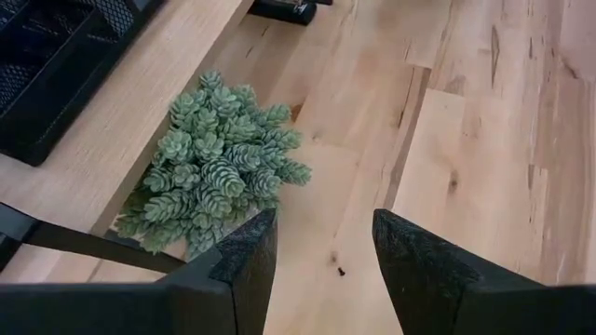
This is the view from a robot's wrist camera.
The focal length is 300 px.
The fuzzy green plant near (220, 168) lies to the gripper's left.
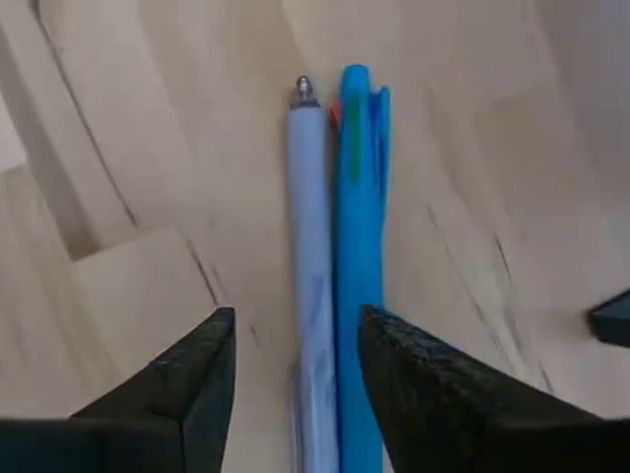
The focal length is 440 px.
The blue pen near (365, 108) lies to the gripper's right.
